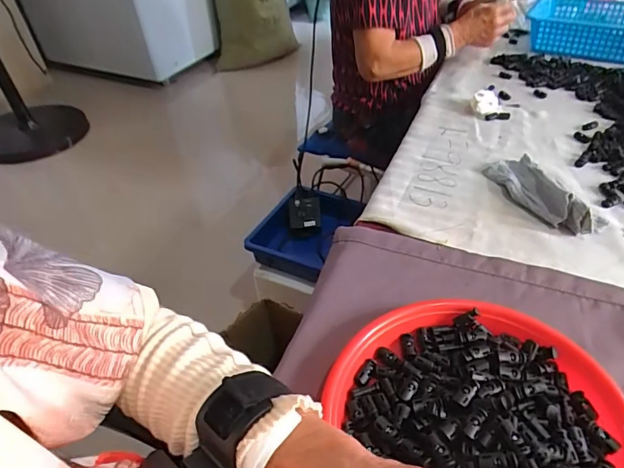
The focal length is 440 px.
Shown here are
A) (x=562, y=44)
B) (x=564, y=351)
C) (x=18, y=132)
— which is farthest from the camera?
(x=18, y=132)

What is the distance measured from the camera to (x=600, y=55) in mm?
961

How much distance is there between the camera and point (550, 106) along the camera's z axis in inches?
32.49

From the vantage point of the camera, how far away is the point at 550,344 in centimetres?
39.9

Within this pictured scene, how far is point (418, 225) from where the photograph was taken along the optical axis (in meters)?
0.577

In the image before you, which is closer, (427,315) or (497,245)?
(427,315)

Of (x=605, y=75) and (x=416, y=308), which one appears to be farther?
(x=605, y=75)

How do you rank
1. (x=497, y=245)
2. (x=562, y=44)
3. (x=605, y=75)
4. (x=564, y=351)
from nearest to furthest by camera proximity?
(x=564, y=351) → (x=497, y=245) → (x=605, y=75) → (x=562, y=44)

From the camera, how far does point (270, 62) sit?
249.8 centimetres

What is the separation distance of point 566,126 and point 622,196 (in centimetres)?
20.6

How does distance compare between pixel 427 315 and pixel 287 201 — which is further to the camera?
pixel 287 201

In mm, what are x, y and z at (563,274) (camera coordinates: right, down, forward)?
(293, 48, 489)

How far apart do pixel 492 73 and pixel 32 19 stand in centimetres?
237.1

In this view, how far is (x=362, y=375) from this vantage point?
40.2 centimetres

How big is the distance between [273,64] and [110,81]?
83.4 centimetres

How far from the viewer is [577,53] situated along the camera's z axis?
976 millimetres

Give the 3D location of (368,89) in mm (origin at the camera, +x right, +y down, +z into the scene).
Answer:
(136, -337, 1035)

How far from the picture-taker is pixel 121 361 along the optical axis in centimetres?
25.8

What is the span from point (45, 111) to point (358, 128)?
54.57 inches

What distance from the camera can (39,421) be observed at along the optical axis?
22.6cm

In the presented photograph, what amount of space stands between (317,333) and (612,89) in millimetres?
791

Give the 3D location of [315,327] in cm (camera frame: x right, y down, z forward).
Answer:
(0.4, 10.0, 46.2)

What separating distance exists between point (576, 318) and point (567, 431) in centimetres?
15.2
